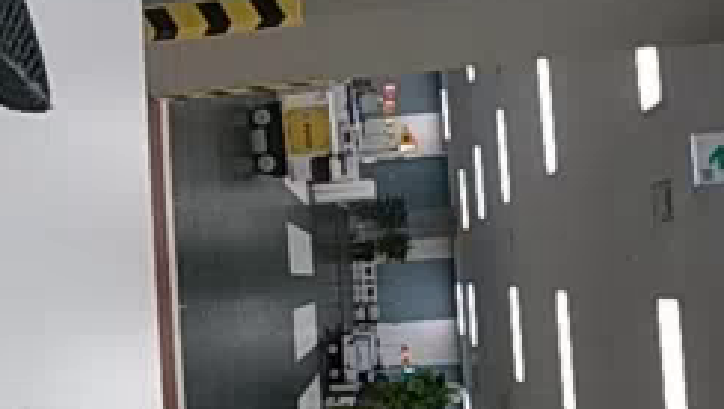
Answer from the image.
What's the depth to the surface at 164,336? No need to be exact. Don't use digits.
two hundred eighty-one centimetres
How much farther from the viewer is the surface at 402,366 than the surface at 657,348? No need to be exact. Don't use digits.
five hundred fifty-one centimetres
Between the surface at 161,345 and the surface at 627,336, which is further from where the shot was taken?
the surface at 627,336
